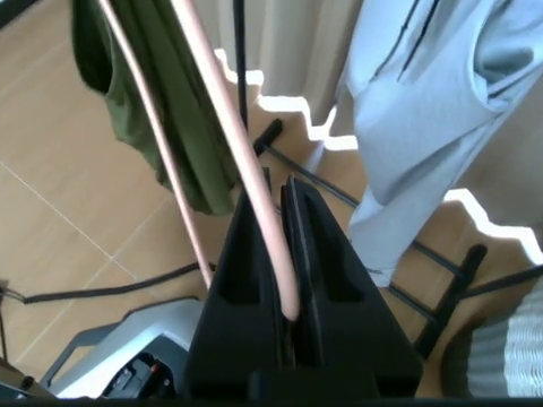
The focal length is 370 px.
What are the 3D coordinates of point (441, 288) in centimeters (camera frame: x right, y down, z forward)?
(46.6, 23.5, 104.0)

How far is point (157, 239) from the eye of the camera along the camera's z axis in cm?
109.8

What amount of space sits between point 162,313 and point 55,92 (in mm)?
931

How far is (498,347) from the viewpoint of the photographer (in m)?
0.748

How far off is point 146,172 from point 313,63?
1.986ft

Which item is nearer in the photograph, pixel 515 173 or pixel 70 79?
pixel 515 173

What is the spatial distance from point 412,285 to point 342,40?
2.202ft

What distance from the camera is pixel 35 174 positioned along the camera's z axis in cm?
116.2

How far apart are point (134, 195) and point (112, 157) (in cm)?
15.5

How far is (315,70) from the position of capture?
103.4 centimetres

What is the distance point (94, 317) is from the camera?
103.0cm

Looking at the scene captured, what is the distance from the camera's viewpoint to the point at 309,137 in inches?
47.10

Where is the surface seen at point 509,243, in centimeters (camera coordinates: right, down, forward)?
(67.5, 11.4, 108.5)

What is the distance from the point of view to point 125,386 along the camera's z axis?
2.540 feet

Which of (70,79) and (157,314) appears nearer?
(157,314)

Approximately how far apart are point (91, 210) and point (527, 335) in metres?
1.129

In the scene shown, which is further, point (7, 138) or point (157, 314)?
point (7, 138)

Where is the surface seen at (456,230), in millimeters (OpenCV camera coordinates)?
(530, 76, 1092)

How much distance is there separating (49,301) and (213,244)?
50.6cm

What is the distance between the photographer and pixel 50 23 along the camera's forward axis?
4.406ft

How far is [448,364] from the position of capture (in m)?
0.931
